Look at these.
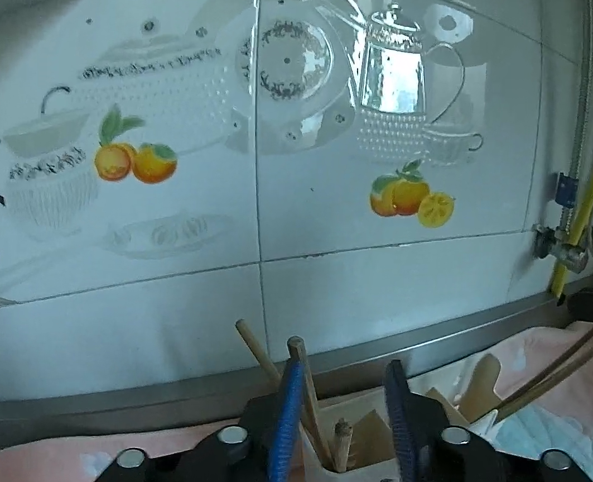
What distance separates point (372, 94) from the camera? 26.7 cm.
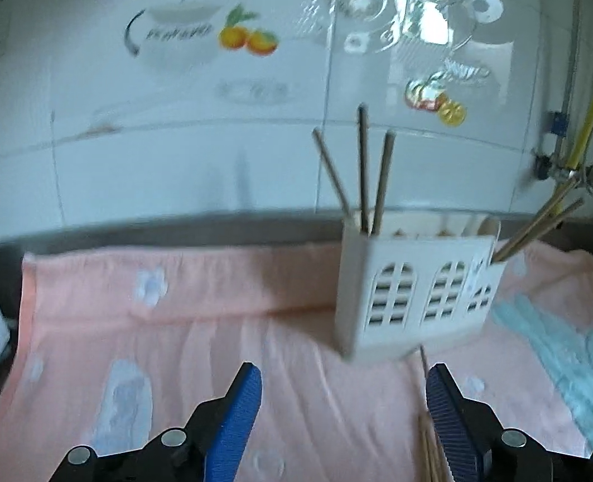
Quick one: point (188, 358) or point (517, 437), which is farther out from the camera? Point (188, 358).
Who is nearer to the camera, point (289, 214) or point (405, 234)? Point (405, 234).
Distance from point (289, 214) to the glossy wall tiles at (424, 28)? 29.6 cm.
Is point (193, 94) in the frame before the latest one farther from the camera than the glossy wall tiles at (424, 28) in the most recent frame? No.
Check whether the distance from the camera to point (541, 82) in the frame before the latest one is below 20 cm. No.
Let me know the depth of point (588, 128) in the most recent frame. 41.3 cm.
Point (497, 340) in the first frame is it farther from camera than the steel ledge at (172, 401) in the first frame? Yes.
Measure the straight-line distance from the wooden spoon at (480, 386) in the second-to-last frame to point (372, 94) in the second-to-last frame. 28.8 cm.
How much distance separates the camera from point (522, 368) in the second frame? 31.7 cm.
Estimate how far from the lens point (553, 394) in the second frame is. 27.4 cm.
